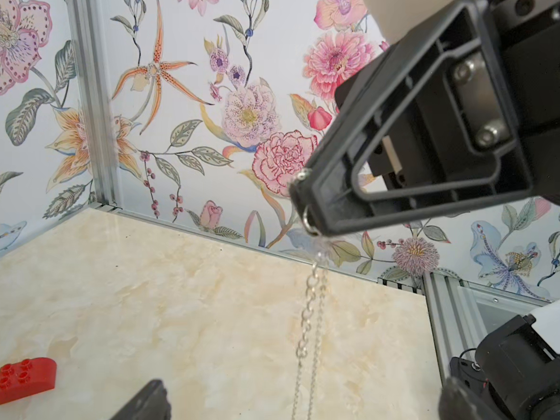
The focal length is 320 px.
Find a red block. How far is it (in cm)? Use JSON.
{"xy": [28, 377], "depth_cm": 34.6}
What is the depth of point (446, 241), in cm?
64.4
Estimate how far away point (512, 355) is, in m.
0.33
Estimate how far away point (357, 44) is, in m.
0.54
